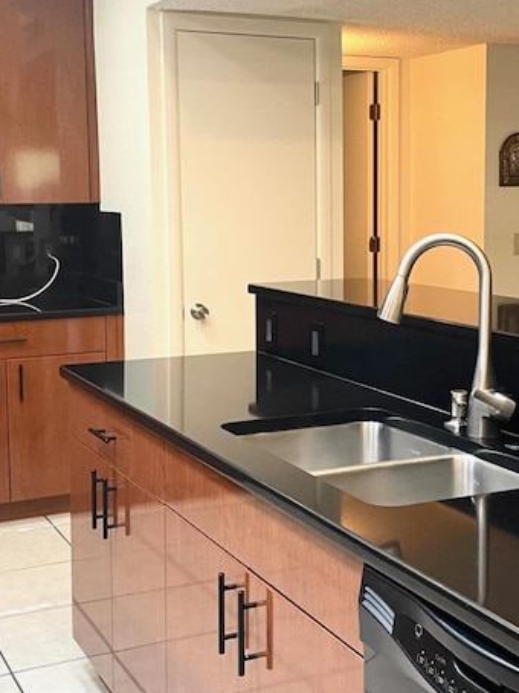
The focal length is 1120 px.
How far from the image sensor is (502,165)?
5.39 metres

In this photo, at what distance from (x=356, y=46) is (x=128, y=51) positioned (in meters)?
1.35

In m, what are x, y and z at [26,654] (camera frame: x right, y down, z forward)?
(-0.70, 0.93, 3.50)

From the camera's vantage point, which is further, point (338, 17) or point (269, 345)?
point (338, 17)

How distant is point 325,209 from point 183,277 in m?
0.67

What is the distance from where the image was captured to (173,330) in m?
4.51

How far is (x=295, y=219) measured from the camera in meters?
4.61

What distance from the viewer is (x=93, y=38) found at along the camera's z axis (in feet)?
15.9

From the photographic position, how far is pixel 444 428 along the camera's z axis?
94.6 inches

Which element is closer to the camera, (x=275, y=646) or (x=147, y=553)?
(x=275, y=646)

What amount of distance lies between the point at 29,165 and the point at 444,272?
2.19 m

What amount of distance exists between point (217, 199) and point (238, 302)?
44cm

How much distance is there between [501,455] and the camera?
2.16m

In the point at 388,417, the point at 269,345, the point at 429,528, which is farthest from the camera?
the point at 269,345

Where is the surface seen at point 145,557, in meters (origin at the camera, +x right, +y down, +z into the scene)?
(-0.27, 0.50, 2.71)

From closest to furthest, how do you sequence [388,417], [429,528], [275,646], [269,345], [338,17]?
1. [429,528]
2. [275,646]
3. [388,417]
4. [269,345]
5. [338,17]

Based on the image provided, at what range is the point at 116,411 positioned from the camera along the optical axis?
2856 millimetres

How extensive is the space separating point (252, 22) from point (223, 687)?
291 centimetres

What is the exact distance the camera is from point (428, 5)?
13.2 feet

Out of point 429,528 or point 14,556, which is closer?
point 429,528

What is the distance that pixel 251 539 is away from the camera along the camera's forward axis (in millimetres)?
2091

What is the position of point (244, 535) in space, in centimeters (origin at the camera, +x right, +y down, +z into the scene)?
(-3, 35, 212)

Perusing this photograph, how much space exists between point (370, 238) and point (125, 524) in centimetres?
349
